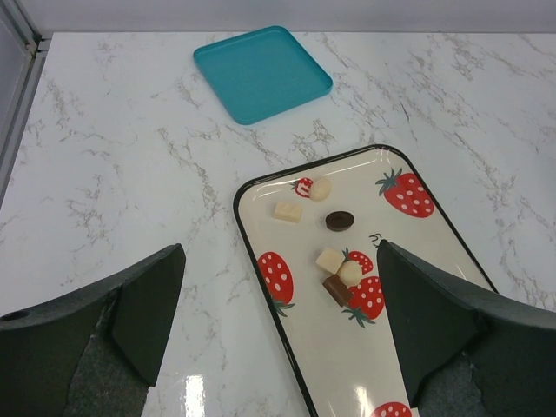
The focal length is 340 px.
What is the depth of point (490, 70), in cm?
63.5
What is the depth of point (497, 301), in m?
0.083
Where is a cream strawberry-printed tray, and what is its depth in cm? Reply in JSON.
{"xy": [340, 349], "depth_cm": 37.8}
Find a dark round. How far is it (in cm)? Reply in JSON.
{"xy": [339, 221], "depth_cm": 43.4}
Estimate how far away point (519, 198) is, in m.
0.500
